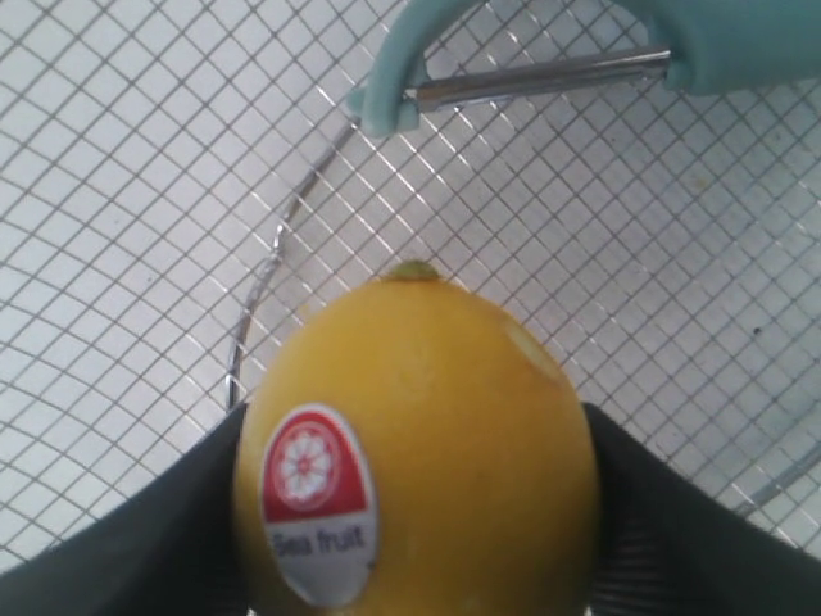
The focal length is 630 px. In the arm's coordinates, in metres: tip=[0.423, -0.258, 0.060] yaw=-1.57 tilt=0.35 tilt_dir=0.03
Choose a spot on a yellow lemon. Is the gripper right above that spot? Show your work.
Yellow lemon: at (423, 438)
Spot straight below the gripper: (417, 448)
Error right in the picture ≈ 0.001 m
Error up in the picture ≈ 0.013 m
Picture right, in the arm's axes = (cos(yaw), sin(yaw)) = (cos(-1.57), sin(-1.57)) = (0.001, -1.000)
Picture up, in the arm's axes = (-sin(yaw), cos(yaw)) = (1.000, 0.001)
Move = error right × picture right + error up × picture up = 0.001 × (0.001, -1.000) + 0.013 × (1.000, 0.001) = (0.013, -0.001) m
Goal = tip + move = (0.423, -0.258) + (0.013, -0.001) = (0.436, -0.259) m
Distance to move = √(0.013² + (-0.001)²) = 0.013 m
Lined up (within 0.02 m)? 0.013 < 0.02, so yes
